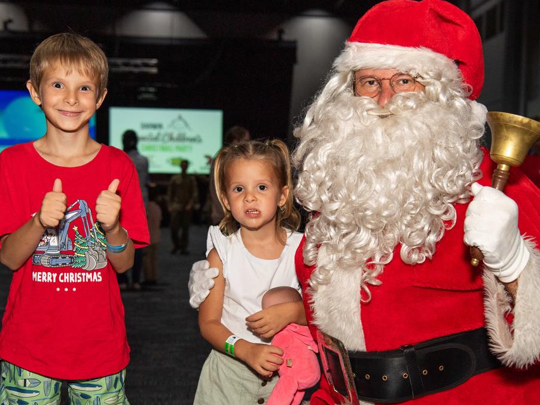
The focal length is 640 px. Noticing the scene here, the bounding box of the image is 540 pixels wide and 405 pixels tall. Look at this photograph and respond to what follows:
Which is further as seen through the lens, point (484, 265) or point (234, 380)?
point (234, 380)

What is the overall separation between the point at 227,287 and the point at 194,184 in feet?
27.6

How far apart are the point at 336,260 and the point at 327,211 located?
115mm

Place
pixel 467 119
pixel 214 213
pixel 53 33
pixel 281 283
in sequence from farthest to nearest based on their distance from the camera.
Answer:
pixel 53 33 → pixel 214 213 → pixel 281 283 → pixel 467 119

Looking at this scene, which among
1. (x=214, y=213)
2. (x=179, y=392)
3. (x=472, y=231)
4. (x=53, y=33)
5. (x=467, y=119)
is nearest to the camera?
(x=472, y=231)

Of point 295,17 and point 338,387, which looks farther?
point 295,17

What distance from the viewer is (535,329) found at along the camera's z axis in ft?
3.92

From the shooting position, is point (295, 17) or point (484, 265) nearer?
point (484, 265)

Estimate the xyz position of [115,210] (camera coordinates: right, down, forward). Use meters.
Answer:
(-0.38, 0.02, 1.57)

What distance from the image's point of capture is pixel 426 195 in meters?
1.32

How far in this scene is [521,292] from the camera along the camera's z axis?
47.5 inches

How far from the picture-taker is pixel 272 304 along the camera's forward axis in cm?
176

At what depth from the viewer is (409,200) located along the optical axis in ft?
4.36

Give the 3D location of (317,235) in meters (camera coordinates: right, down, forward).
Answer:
(0.11, 0.07, 1.45)

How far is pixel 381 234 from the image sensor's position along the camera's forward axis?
1.36 m

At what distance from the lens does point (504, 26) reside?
14009 millimetres

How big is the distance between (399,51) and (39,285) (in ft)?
3.58

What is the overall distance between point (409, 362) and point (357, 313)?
0.47ft

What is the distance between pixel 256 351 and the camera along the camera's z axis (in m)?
1.66

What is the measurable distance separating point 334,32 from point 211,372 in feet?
52.0

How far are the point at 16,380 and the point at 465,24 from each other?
143 cm

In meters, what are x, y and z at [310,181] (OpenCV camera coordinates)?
(0.09, -0.05, 1.48)

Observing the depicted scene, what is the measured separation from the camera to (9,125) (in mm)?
15703
